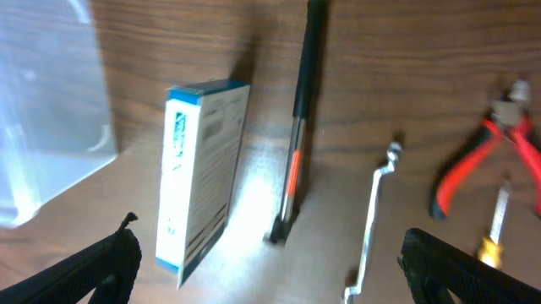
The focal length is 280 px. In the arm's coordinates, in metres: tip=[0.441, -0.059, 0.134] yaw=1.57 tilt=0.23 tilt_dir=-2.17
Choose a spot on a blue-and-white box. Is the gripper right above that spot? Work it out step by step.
Blue-and-white box: pixel (205, 105)
Spot straight below the gripper: (298, 152)
Offset right in the picture ≈ -0.050 m
Offset up in the picture ≈ 0.040 m
Picture right, in the arm's axes = (cos(yaw), sin(yaw)) = (cos(1.57), sin(1.57)) = (0.001, 1.000)
Picture up, in the arm's axes = (-sin(yaw), cos(yaw)) = (-1.000, 0.001)
Move = offset right × picture right + offset up × picture up = -0.050 × (0.001, 1.000) + 0.040 × (-1.000, 0.001) = (-0.040, -0.050) m
New position = tip + move = (0.441, -0.059) + (-0.040, -0.050) = (0.401, -0.109) m
Distance to move = √((-0.040)² + (-0.050)²) = 0.064 m
Lined up (within 0.02 m)? 0.064 ≥ 0.02, so no
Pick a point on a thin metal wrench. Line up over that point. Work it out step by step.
Thin metal wrench: pixel (352, 290)
Spot straight below the gripper: (298, 152)
Offset right in the picture ≈ 0.054 m
Offset up in the picture ≈ -0.144 m
Picture right, in the arm's axes = (cos(yaw), sin(yaw)) = (cos(1.57), sin(1.57)) = (0.001, 1.000)
Picture up, in the arm's axes = (-sin(yaw), cos(yaw)) = (-1.000, 0.001)
Move = offset right × picture right + offset up × picture up = 0.054 × (0.001, 1.000) + (-0.144) × (-1.000, 0.001) = (0.144, 0.054) m
New position = tip + move = (0.441, -0.059) + (0.144, 0.054) = (0.585, -0.005) m
Distance to move = √(0.144² + 0.054²) = 0.154 m
Lined up to begin with (within 0.02 m)? 0.154 ≥ 0.02, so no
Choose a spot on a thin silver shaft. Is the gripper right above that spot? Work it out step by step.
Thin silver shaft: pixel (505, 187)
Spot straight below the gripper: (298, 152)
Offset right in the picture ≈ 0.153 m
Offset up in the picture ≈ -0.024 m
Picture right, in the arm's axes = (cos(yaw), sin(yaw)) = (cos(1.57), sin(1.57)) = (0.001, 1.000)
Picture up, in the arm's axes = (-sin(yaw), cos(yaw)) = (-1.000, 0.001)
Move = offset right × picture right + offset up × picture up = 0.153 × (0.001, 1.000) + (-0.024) × (-1.000, 0.001) = (0.024, 0.153) m
New position = tip + move = (0.441, -0.059) + (0.024, 0.153) = (0.465, 0.094) m
Distance to move = √(0.024² + 0.153²) = 0.155 m
Lined up (within 0.02 m)? 0.155 ≥ 0.02, so no
